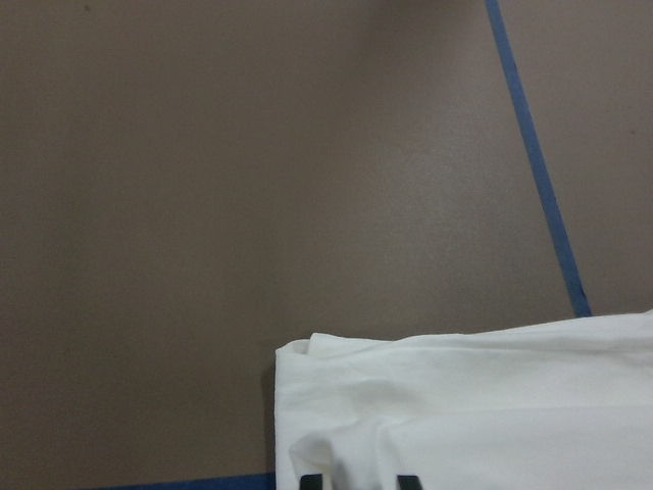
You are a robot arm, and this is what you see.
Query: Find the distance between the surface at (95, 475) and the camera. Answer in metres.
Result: About 0.207 m.
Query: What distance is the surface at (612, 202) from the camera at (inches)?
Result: About 11.4 in.
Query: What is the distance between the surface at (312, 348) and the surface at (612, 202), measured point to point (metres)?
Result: About 0.206 m.
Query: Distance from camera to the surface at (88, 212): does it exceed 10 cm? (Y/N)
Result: Y.
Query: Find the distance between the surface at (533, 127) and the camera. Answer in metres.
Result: About 0.306 m.
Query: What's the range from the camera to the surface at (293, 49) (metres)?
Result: About 0.311 m.
